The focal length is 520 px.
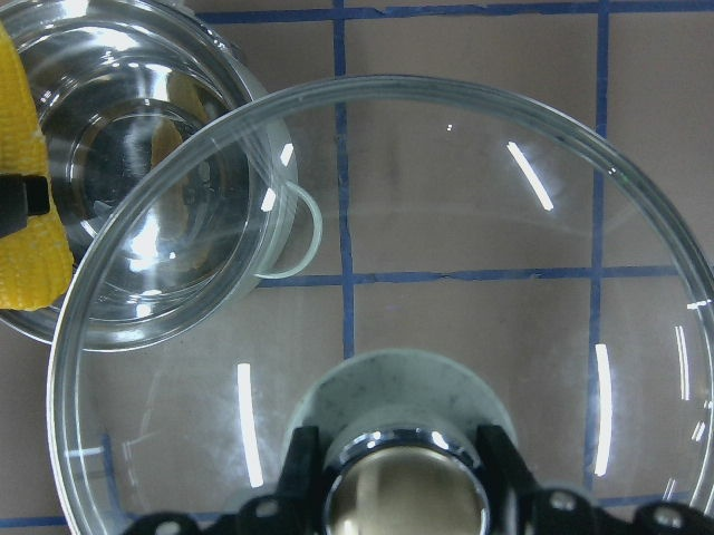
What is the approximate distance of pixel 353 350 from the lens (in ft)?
1.623

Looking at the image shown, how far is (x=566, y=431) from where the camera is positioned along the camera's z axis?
50.8cm

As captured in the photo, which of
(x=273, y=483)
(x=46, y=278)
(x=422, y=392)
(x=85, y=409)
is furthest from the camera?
(x=273, y=483)

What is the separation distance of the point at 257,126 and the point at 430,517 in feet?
0.452

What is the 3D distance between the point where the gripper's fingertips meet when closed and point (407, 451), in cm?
3.3

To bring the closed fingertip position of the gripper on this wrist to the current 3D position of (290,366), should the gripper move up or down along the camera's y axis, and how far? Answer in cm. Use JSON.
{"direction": "down", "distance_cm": 3.4}

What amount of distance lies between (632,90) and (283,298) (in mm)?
372

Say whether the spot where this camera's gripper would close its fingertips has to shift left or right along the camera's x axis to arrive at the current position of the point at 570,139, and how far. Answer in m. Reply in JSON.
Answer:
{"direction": "right", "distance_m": 0.062}

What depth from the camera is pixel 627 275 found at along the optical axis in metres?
0.488

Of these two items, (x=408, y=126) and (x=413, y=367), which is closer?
(x=413, y=367)

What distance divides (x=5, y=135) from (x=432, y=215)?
328mm

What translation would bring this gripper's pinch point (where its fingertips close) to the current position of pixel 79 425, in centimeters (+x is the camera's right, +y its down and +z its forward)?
(-11.4, -0.1, 2.7)

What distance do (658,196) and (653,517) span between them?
0.119m

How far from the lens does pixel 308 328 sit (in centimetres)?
49.2

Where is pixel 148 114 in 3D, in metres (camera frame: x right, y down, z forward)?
(-0.179, -0.125, 0.428)

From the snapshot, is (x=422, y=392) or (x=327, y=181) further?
(x=327, y=181)

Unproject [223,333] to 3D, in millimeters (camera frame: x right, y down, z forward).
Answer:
(-119, 59, 438)

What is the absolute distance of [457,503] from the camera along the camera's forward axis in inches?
4.95

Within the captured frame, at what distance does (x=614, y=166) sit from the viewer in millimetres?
181

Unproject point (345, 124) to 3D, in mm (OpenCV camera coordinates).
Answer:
(-16, -119, 438)

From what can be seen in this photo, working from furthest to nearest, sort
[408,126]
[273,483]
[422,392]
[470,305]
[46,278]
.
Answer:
[470,305]
[408,126]
[273,483]
[46,278]
[422,392]

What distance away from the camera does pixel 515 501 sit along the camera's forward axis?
11.8 cm

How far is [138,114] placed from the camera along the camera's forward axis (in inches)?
16.84

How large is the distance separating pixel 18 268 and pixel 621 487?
0.558 metres

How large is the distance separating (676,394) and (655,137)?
0.249 metres

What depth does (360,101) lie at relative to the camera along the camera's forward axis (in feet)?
0.615

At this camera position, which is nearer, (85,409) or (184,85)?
(85,409)
